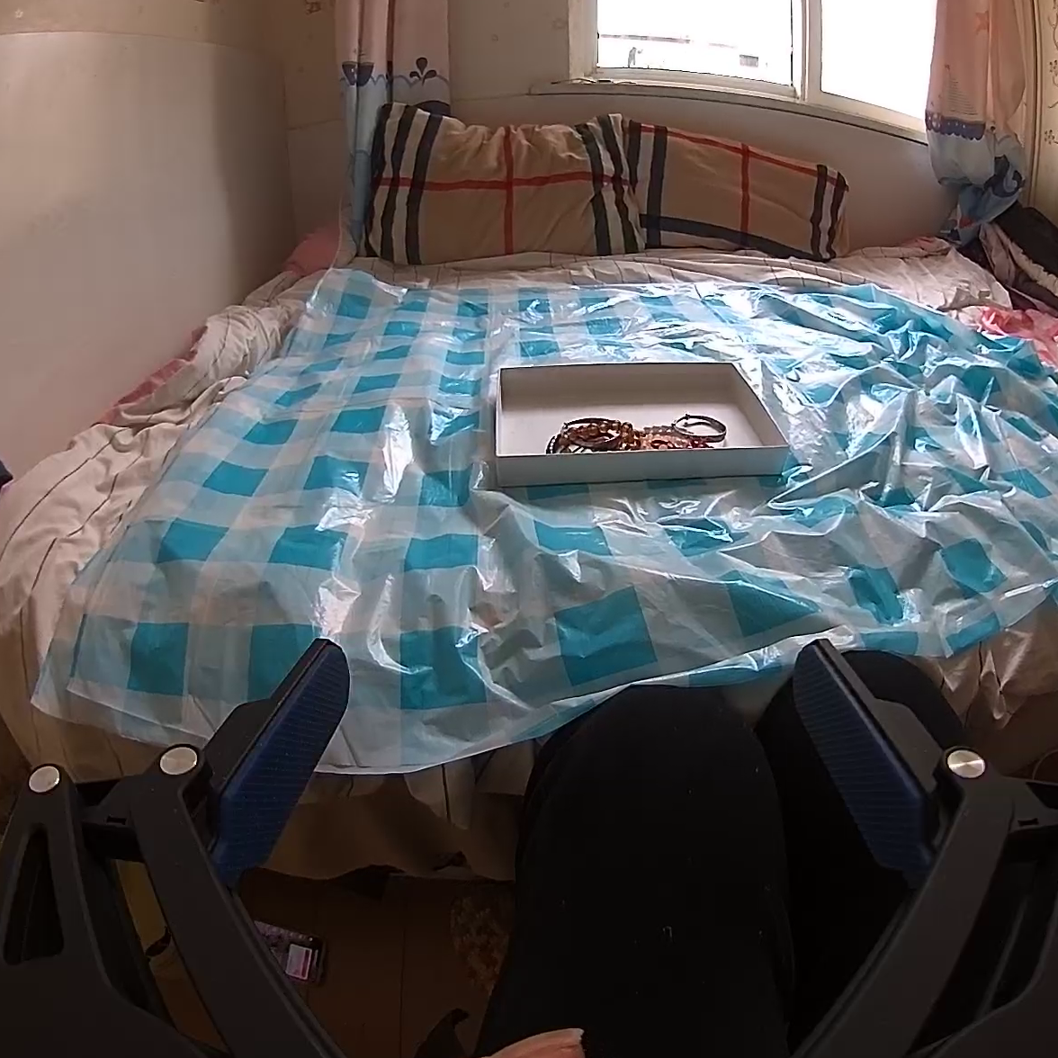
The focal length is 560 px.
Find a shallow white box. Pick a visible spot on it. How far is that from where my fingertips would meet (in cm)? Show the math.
Where the fingertips would meet: at (566, 634), depth ≈ 13.1 cm
Shallow white box: at (538, 400), depth ≈ 64.5 cm
Forward = object depth - fingertip depth = 64.5 - 13.1 = 51.4 cm
Right of the fingertips ≈ -3.3 cm
Down from the fingertips ≈ -13.9 cm
Distance = √(forward² + right² + down²) = √(51.4² + (-3.3)² + (-13.9)²) = 53.3 cm
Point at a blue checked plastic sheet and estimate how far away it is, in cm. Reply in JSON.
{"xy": [948, 494], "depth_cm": 47.3}
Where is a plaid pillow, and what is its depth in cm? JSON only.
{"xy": [453, 190], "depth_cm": 108.2}
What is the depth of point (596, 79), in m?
1.159
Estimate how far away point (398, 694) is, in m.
0.326
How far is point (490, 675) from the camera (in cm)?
34.2
